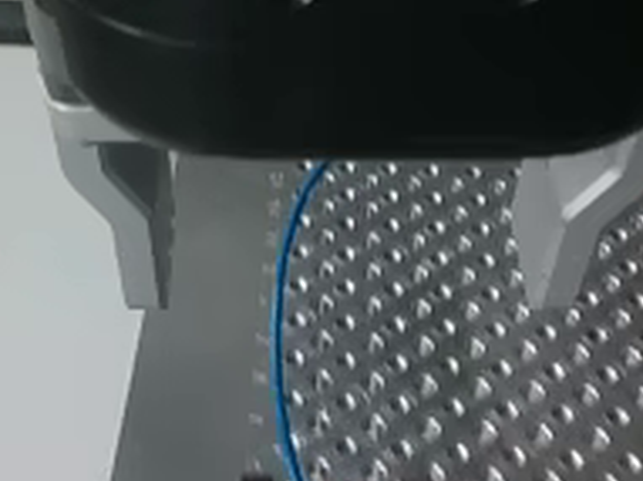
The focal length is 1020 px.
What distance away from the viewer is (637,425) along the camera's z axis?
1.251 feet

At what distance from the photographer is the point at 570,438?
14.79 inches

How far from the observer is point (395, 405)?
388mm

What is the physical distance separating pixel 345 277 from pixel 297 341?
41 mm

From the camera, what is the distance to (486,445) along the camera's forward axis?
1.219 ft

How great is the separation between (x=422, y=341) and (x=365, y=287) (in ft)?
0.116

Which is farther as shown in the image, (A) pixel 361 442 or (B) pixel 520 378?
(B) pixel 520 378

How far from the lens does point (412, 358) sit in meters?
0.401

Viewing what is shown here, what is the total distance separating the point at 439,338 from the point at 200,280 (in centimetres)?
10.2

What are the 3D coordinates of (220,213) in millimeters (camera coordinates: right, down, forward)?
(-46, -12, 459)

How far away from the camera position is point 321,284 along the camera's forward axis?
42.9cm

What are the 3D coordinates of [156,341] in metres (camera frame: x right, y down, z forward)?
(-0.065, 0.040, 0.403)

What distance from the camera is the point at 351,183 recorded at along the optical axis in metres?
0.478

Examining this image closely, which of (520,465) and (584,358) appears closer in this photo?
(520,465)

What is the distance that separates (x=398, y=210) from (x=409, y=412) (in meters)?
0.115

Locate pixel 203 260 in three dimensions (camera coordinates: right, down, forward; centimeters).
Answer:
(-5.1, 0.9, 43.7)

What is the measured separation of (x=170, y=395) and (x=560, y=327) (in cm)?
15.8

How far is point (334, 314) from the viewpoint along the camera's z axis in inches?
16.38

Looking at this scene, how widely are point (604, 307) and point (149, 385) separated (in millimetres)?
187

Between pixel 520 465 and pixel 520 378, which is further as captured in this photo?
pixel 520 378

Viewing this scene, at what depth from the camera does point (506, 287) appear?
432 mm
